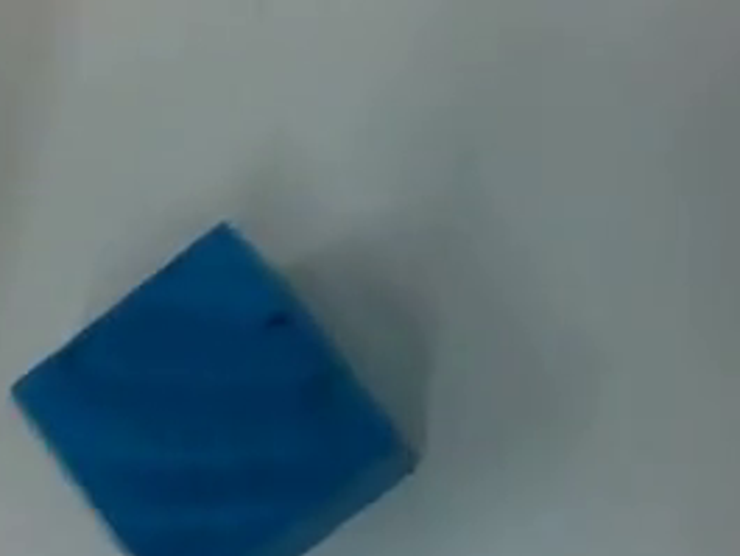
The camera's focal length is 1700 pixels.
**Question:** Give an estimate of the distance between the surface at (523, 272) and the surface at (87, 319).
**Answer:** 0.086 m

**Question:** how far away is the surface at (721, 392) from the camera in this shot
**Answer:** 0.320 m

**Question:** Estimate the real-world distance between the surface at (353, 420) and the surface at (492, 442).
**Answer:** 0.053 m

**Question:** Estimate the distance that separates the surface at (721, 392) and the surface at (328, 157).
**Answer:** 0.089 m

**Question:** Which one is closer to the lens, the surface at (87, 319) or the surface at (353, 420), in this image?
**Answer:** The surface at (353, 420)

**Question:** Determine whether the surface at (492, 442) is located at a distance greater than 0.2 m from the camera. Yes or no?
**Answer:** Yes

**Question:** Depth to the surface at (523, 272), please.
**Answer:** 0.329 m

